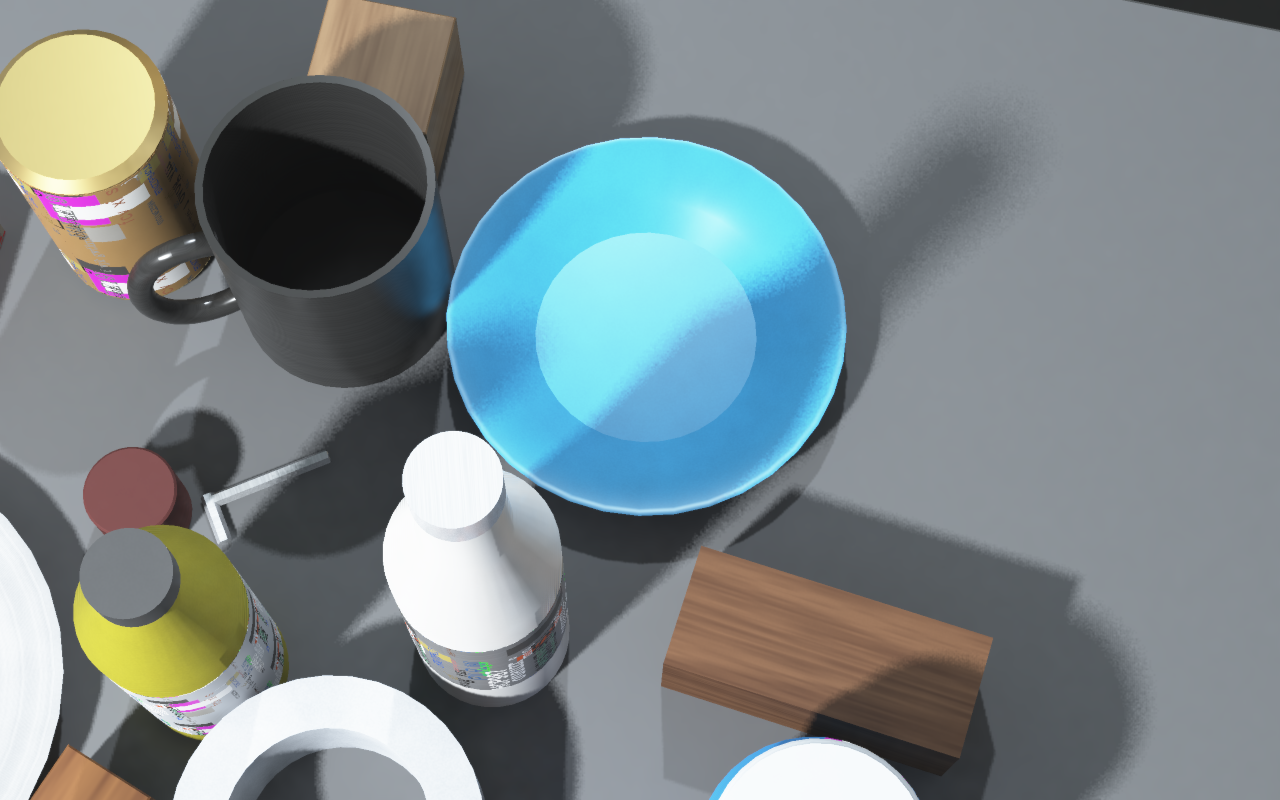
sensor-to-mug at [317, 224] distance: 93.6 cm
nearest pick (the cylinder at [135, 492], the bottle at [477, 573]): the bottle
the surface at [320, 142] depth from viewpoint: 89.3 cm
